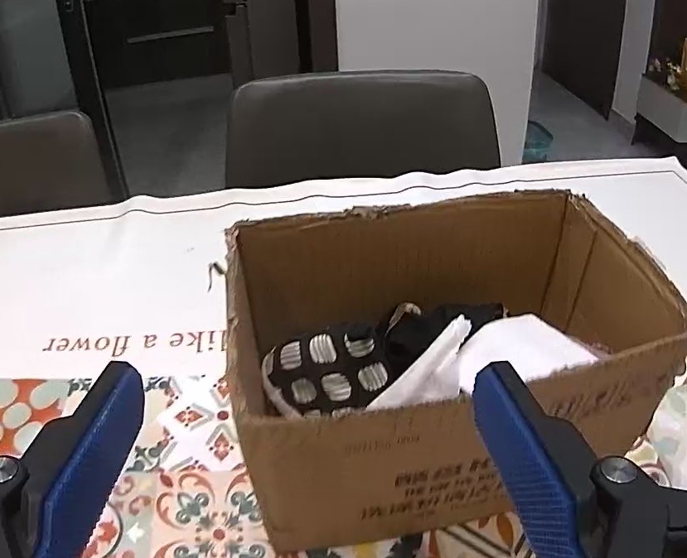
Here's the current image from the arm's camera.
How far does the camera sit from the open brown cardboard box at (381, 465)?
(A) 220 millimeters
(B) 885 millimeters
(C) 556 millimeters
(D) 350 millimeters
(A) 220 millimeters
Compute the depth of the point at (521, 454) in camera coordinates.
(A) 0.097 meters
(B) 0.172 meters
(A) 0.097 meters
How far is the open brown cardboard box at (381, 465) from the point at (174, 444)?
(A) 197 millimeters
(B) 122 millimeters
(A) 197 millimeters
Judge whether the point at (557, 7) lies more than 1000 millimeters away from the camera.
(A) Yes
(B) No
(A) Yes
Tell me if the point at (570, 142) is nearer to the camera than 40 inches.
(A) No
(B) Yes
(A) No
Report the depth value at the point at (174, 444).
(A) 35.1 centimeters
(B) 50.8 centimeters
(A) 35.1 centimeters
